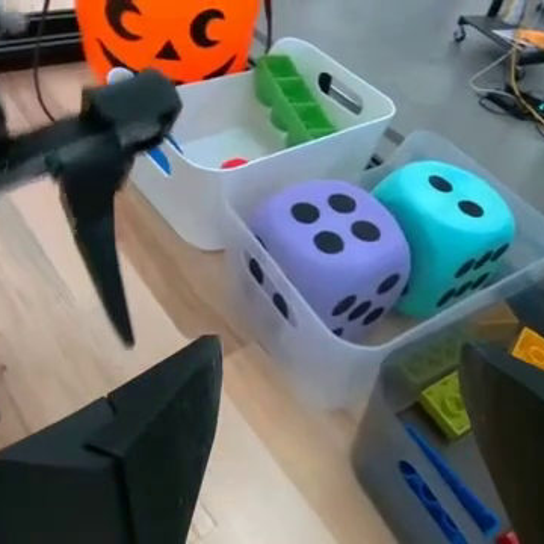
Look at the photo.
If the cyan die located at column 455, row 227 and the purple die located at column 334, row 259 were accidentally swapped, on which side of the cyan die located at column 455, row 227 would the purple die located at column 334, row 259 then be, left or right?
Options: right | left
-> right
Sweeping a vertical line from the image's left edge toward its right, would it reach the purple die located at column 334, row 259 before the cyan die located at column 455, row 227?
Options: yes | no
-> yes
